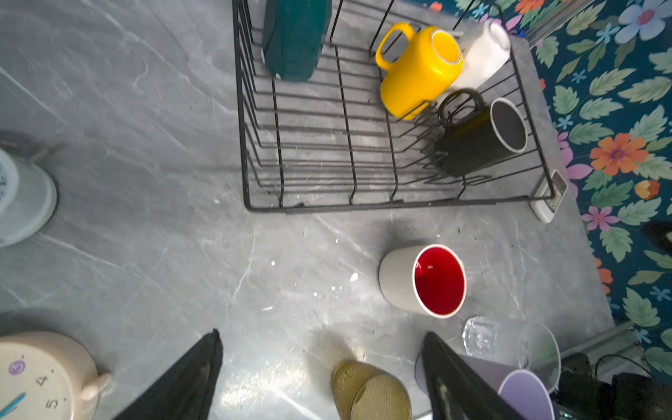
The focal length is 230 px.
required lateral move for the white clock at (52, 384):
Left
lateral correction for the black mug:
Right
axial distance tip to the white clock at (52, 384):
5.8 cm
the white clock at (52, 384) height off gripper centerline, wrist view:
Down by 12.4 cm
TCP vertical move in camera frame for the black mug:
Up
